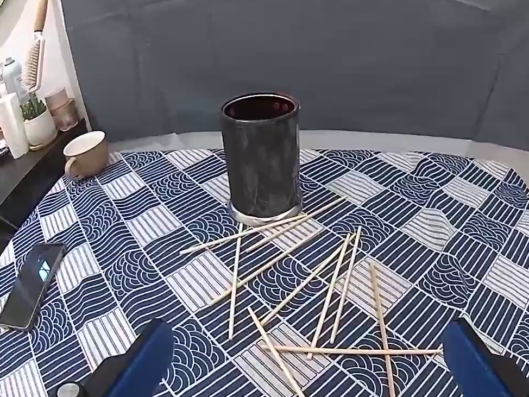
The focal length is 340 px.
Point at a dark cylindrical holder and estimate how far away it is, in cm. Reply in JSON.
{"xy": [262, 162], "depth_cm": 41.6}
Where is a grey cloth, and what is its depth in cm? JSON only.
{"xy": [323, 37], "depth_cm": 55.3}
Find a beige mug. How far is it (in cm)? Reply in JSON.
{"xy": [84, 153], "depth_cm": 53.9}
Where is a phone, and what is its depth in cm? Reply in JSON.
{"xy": [33, 284], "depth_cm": 36.5}
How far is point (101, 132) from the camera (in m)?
0.589
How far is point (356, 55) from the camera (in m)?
0.574
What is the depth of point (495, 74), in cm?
56.6
